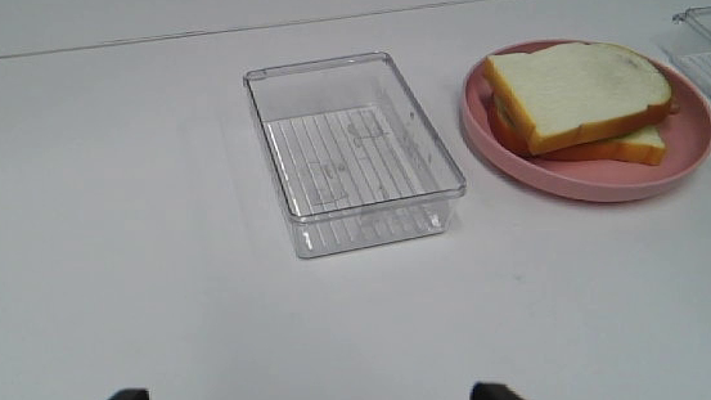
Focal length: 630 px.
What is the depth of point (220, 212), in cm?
51.0
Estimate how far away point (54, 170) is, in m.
0.544
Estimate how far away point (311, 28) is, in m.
0.697
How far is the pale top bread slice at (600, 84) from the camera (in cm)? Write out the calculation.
Real span ≈ 13.6 cm
Edge pixels: (506, 106), (658, 71)
Span in pixels = √((658 - 506)² + (106 - 71)²) = 156 px
Distance = focal length · real span / span in pixels = 630 · 13.6 / 156 = 54.9 cm
